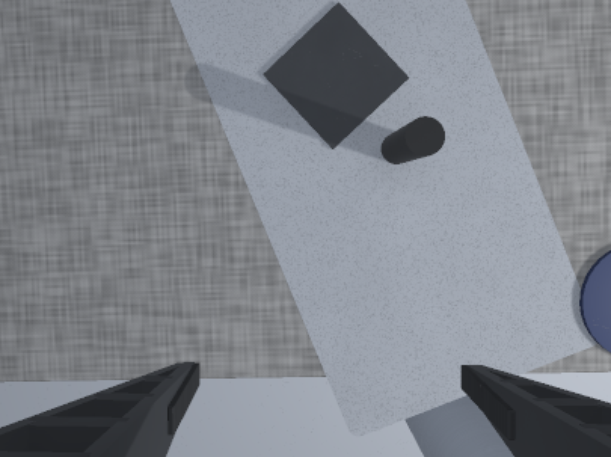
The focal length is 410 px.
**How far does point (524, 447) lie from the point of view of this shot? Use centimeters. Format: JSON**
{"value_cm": 9.1}

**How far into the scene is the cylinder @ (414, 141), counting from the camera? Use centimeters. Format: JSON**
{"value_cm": 27.6}

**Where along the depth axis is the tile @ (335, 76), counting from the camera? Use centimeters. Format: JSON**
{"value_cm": 33.7}

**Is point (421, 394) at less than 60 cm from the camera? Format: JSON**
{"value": true}

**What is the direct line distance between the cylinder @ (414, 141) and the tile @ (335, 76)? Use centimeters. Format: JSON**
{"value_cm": 10.3}

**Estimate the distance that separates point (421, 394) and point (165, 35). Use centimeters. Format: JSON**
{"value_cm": 37.4}

